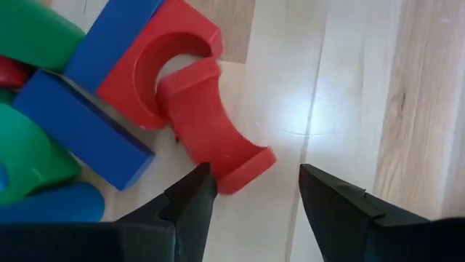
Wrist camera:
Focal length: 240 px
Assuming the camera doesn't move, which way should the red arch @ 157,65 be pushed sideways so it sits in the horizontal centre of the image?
right

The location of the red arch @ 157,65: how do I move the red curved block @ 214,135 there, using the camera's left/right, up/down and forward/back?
3.4 centimetres to the left, then 3.8 centimetres up, then 1.7 centimetres forward

